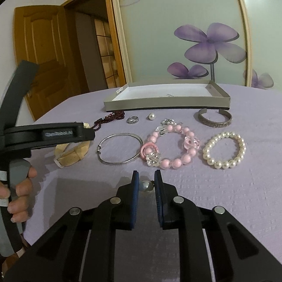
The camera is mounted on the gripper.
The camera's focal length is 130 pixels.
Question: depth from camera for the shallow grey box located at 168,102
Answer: 26.7 cm.

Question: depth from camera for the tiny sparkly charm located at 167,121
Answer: 22.8 cm.

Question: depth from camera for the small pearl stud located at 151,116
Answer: 24.5 cm.

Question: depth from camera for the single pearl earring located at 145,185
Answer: 11.7 cm.

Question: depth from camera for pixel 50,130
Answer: 10.3 cm.

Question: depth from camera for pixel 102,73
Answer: 239.8 cm.

